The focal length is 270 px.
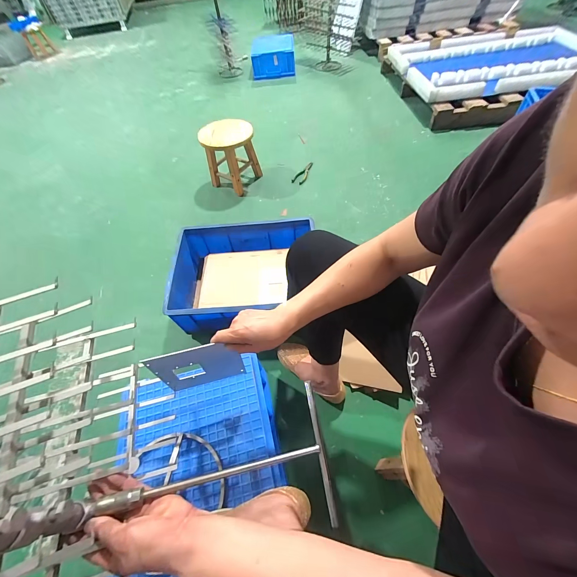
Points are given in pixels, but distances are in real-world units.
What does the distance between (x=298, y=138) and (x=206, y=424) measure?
1793mm

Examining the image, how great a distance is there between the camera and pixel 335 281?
44.2 centimetres

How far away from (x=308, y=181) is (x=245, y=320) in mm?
1254

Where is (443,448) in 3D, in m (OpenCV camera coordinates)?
(0.134, 0.139, 0.230)

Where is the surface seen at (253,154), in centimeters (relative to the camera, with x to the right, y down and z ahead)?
(-18.5, -71.0, 141.5)

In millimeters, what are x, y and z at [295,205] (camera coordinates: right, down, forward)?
(38, -453, 1461)

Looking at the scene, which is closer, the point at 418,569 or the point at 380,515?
the point at 418,569

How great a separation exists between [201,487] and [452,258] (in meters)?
0.640

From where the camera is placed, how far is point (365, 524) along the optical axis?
2.060 ft

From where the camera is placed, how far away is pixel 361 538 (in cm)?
60.4

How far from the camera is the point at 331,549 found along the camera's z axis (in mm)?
280

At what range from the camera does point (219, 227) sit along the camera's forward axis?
98.9cm

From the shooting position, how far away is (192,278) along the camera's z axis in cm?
105.8

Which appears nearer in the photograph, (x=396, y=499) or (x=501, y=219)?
(x=501, y=219)

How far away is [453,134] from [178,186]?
1.736 m

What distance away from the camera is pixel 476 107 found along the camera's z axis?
5.247ft

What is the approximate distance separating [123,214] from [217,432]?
1404 mm

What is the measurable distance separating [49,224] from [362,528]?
1.915m

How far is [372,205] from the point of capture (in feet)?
4.339

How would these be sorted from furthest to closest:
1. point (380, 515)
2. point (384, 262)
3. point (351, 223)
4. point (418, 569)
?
1. point (351, 223)
2. point (380, 515)
3. point (384, 262)
4. point (418, 569)

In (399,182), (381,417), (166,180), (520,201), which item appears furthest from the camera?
(166,180)

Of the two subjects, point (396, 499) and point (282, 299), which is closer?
point (396, 499)

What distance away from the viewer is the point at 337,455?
0.724 m
